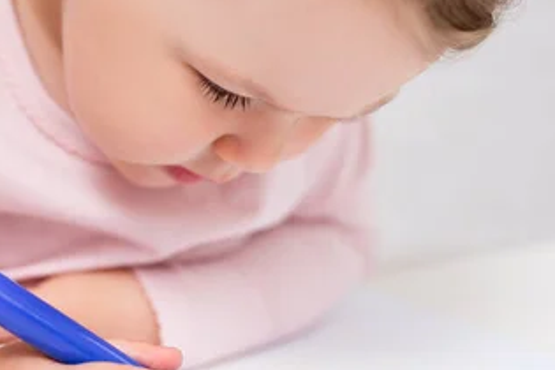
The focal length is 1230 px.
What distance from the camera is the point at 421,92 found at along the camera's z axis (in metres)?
1.45

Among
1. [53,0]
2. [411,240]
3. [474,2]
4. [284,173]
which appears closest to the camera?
[474,2]

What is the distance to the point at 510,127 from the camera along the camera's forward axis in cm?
151

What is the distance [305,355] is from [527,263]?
9.0 inches

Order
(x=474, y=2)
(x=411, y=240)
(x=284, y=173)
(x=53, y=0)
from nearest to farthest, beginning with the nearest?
1. (x=474, y=2)
2. (x=53, y=0)
3. (x=284, y=173)
4. (x=411, y=240)

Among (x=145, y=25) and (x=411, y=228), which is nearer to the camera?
(x=145, y=25)

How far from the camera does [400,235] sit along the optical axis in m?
1.49

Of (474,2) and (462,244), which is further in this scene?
(462,244)

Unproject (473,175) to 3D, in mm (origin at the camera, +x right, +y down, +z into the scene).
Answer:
(234, -11, 1505)

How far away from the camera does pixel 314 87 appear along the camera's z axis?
0.46 meters

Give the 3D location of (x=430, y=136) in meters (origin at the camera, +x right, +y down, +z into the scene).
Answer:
(0.18, -0.06, 1.47)

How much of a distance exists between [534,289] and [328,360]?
0.18 metres

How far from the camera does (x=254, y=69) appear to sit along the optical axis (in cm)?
46

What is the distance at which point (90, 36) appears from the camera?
1.63 feet

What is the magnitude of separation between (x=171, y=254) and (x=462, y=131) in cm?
89

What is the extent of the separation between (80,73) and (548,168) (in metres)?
1.12

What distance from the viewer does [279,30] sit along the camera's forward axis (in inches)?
17.7

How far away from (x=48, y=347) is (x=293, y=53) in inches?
5.6

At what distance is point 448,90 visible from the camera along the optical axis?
1.47m

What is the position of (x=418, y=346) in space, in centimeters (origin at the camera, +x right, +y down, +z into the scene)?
(7, 8, 63)

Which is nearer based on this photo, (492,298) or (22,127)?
(22,127)

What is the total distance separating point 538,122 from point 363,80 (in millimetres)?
1098

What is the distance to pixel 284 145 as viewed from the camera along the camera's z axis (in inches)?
20.2
